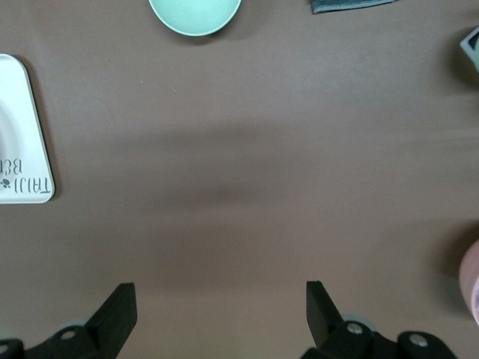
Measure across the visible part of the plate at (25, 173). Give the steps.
Physical size ≈ 24.4 cm
Edge pixels: (27, 73), (27, 203)
Size in pixels = 203 - 73 = 130 px
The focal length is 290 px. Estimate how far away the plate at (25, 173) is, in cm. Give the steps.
Depth = focal length · physical size / size in pixels = 290 · 24.4 / 130 = 54.4 cm
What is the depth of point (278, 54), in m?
0.439
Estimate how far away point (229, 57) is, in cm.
44.9
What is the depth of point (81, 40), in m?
0.469
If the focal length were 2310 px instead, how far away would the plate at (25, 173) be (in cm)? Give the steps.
Depth = focal length · physical size / size in pixels = 2310 · 24.4 / 130 = 433.6 cm
